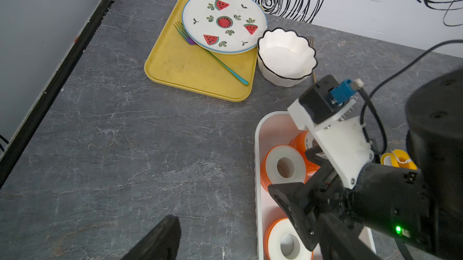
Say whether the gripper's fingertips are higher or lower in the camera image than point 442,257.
higher
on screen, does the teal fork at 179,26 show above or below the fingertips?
above
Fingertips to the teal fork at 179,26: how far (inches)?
17.2 inches
